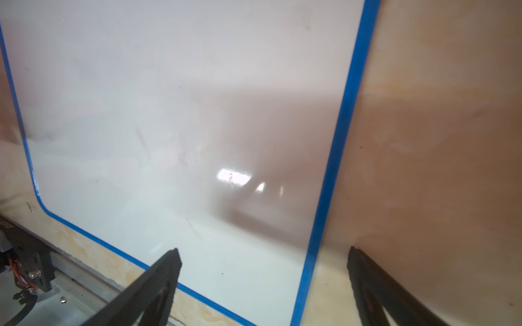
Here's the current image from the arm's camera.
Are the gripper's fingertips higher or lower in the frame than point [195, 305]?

Higher

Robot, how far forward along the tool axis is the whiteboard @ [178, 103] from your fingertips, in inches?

2.2 inches

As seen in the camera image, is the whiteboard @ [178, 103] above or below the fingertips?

Above

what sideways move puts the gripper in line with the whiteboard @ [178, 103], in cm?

Left by 5.3 centimetres

